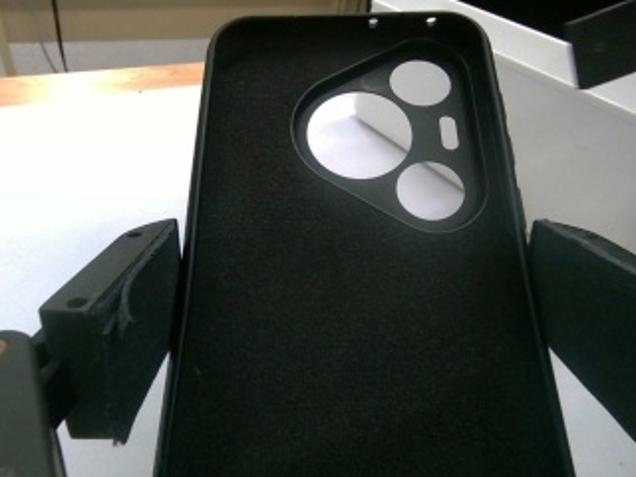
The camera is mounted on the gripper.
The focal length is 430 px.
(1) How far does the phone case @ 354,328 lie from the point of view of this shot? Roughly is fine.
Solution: about 0.09 m
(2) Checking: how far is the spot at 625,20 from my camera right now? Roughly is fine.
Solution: about 0.15 m
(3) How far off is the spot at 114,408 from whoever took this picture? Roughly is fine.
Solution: about 0.06 m
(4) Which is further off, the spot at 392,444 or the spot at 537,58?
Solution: the spot at 537,58
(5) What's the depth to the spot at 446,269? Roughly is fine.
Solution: about 0.09 m
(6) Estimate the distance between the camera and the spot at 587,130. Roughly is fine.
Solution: about 0.23 m
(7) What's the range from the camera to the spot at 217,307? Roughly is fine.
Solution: about 0.09 m
